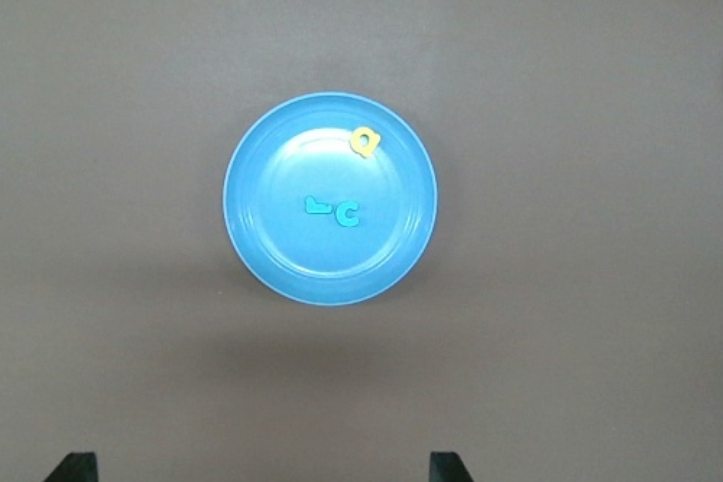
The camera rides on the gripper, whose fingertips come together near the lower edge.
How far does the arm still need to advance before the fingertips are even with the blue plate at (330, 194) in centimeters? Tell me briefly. 38.0 centimeters.
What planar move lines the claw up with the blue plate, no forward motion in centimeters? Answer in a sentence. That's 3.8 centimeters to the right and 8.4 centimeters up.
